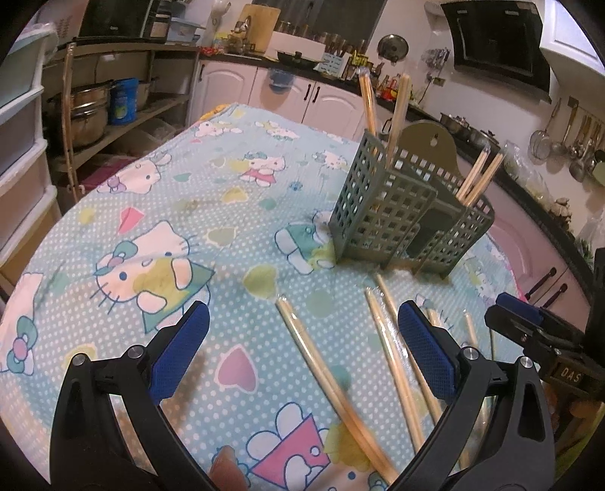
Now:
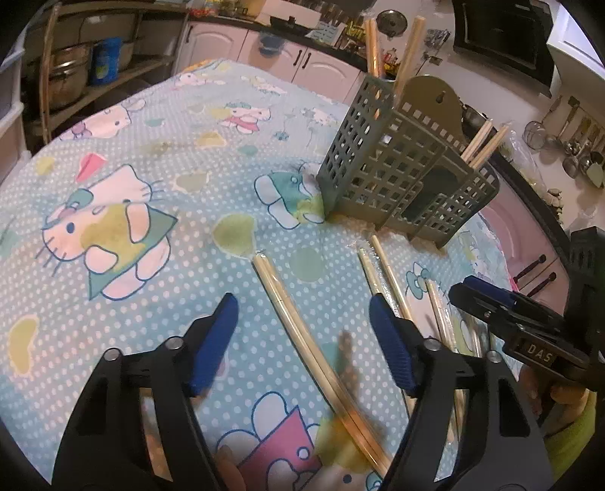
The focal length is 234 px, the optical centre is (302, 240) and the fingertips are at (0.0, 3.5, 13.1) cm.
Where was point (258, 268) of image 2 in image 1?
[281, 309]
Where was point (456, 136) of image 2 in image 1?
[453, 171]
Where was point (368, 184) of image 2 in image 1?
[371, 232]
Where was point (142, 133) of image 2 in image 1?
[173, 189]
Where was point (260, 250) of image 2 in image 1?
[282, 294]
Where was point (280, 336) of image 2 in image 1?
[298, 360]
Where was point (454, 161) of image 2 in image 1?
[447, 202]
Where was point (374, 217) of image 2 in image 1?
[379, 258]
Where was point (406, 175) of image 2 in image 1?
[403, 220]
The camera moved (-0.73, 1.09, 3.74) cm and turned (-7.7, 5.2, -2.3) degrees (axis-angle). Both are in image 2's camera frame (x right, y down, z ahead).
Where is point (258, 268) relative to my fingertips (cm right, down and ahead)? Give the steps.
In image 1: (281, 309)
Lens distortion: small
Corrected for the turn = (281, 309) rotated by (7.7, -5.2, 2.3) degrees = (258, 275)
Parallax in y = 275 - 268 = 7 px, too small to triangulate
Estimated depth ≈ 13.9 cm
Right of the camera = (x - centre x) × depth / focal length = (258 - 302) × 13.9 / 234 = -2.6 cm
Down from the camera = (y - centre y) × depth / focal length = (268 - 240) × 13.9 / 234 = 1.7 cm
From the fingertips = (right, down, depth) - fingertips = (-2.6, 1.7, 13.9) - (0.0, 3.5, 13.1) = (-2.6, -1.8, 0.8) cm
If I closed now, would that point be between the fingertips? maybe
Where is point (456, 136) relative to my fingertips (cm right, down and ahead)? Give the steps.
In image 1: (453, 171)
Lens distortion: too large to triangulate
Estimated depth ≈ 21.4 cm
Right of the camera ≈ 18.5 cm
Down from the camera ≈ -12.6 cm
From the fingertips = (right, down, depth) - fingertips = (18.5, -12.6, 21.4) - (0.0, 3.5, 13.1) = (18.5, -16.1, 8.3) cm
If I closed now, would that point be between the fingertips? no
